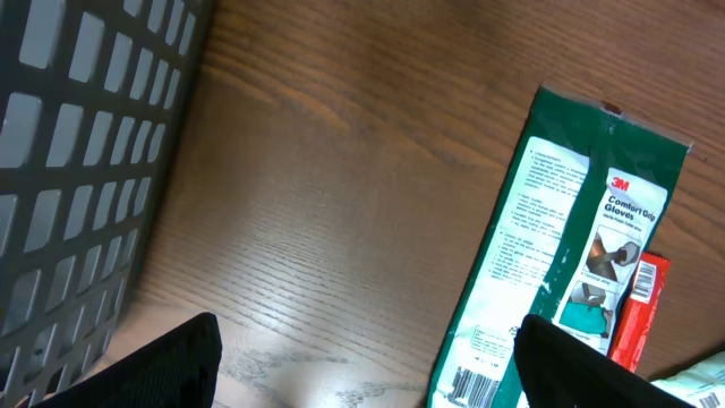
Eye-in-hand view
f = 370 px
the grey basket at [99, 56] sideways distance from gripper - left by 0.111 meters
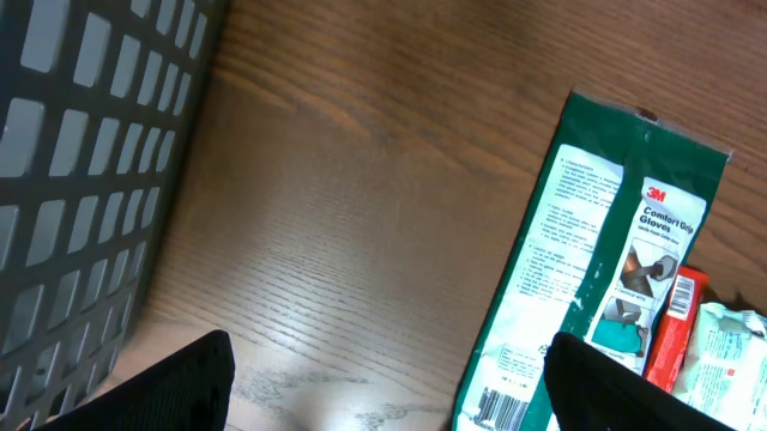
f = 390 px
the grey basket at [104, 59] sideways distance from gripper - left by 0.111 meters
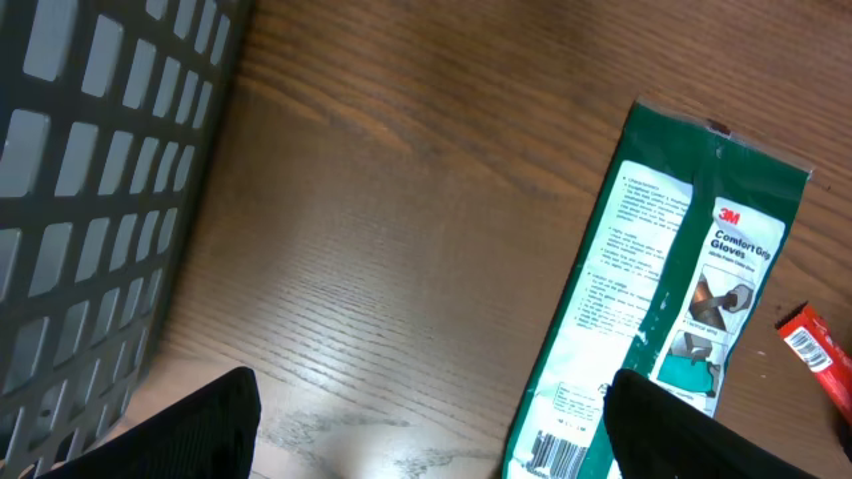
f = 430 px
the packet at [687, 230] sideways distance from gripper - right by 0.174 meters
